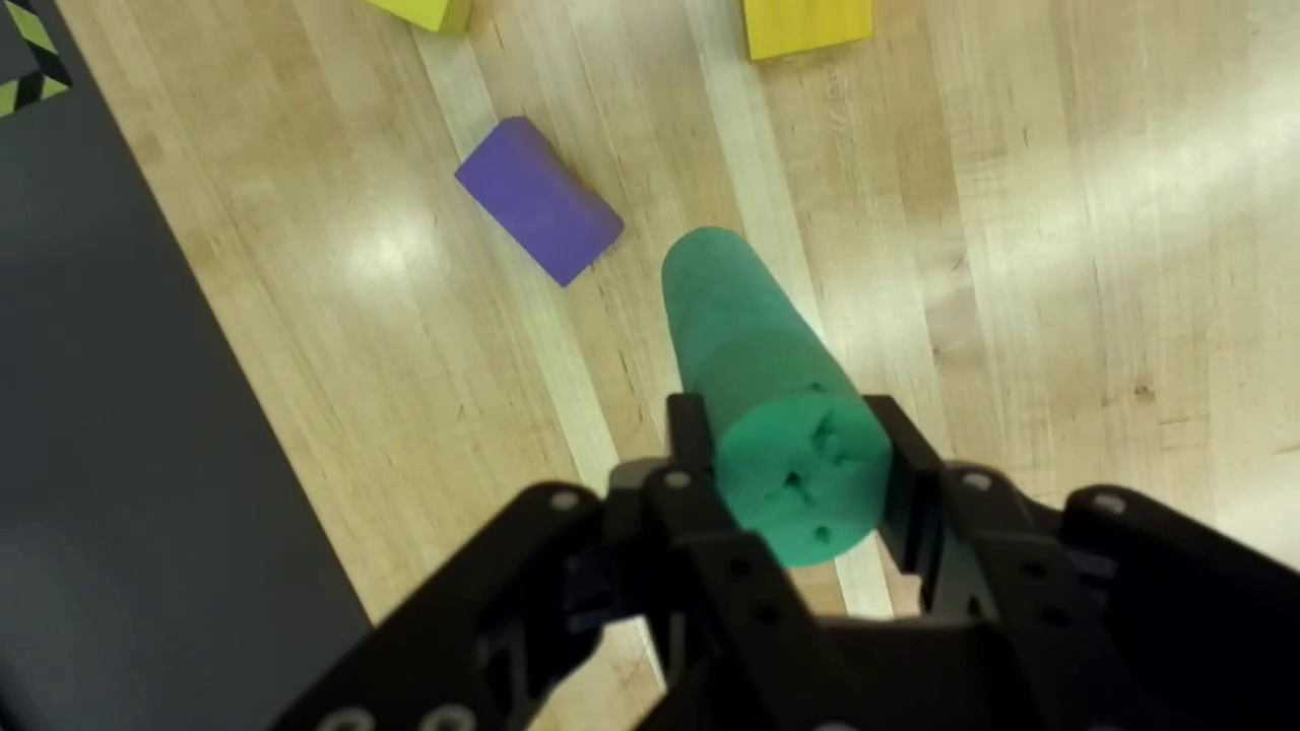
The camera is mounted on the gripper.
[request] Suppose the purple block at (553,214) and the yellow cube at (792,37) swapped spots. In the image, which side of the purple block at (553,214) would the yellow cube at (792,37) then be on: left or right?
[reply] left
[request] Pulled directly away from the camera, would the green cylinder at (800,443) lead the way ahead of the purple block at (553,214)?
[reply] no
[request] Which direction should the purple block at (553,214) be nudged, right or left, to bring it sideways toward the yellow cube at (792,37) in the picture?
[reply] right
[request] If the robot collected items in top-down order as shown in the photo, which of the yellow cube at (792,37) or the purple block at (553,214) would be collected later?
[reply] the purple block
